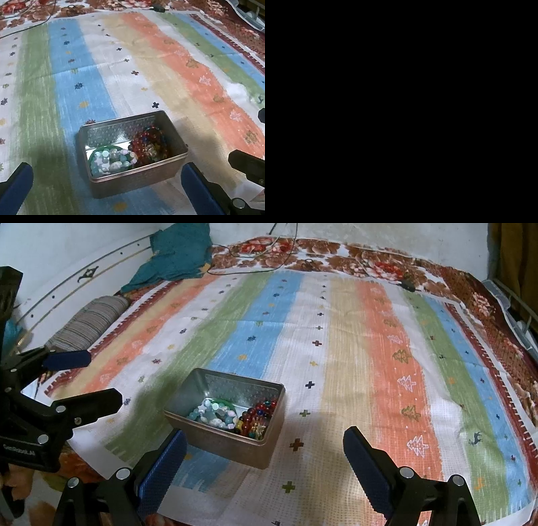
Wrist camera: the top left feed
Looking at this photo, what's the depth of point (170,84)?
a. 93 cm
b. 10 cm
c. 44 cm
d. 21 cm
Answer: c.
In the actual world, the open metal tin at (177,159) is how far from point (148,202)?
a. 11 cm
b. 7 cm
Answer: b.
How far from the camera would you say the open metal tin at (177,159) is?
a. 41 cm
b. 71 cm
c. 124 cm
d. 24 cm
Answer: d.
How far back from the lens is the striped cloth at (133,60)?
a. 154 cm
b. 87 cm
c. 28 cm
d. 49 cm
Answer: d.
